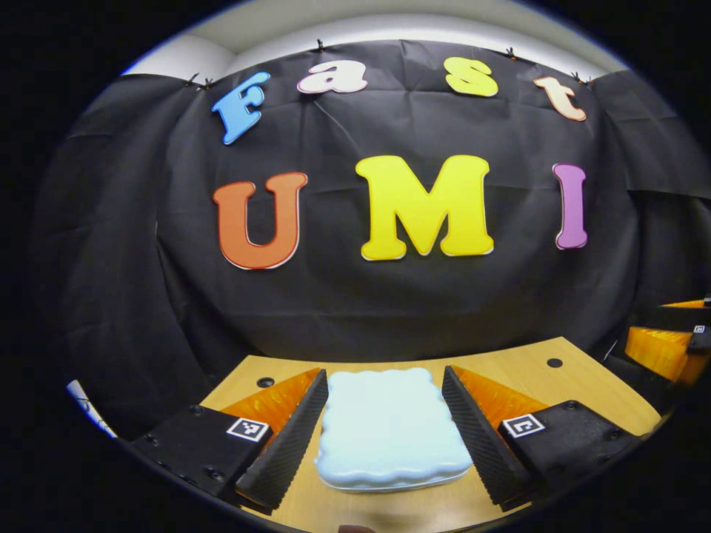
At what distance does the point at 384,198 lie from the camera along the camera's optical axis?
54.1 cm

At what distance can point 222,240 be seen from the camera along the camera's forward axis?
2.100 ft

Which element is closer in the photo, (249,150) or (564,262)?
(564,262)

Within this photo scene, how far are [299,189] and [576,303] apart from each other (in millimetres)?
932

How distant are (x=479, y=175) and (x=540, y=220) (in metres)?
0.220

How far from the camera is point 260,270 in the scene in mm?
633

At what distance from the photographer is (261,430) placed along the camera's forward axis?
2.64 inches

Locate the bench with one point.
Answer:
(583, 386)

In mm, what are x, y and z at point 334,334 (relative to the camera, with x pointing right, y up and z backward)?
(-62, -213, -635)

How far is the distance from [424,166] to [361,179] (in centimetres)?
15.9

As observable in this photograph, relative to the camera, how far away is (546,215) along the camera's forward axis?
47.5 centimetres

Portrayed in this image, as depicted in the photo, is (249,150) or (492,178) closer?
(492,178)

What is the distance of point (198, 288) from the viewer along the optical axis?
659 millimetres

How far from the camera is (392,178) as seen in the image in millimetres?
531

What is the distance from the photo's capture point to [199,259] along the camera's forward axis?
2.120 feet

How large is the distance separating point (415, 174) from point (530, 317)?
1.868ft

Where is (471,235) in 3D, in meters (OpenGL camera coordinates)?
(0.278, 0.087, -0.520)
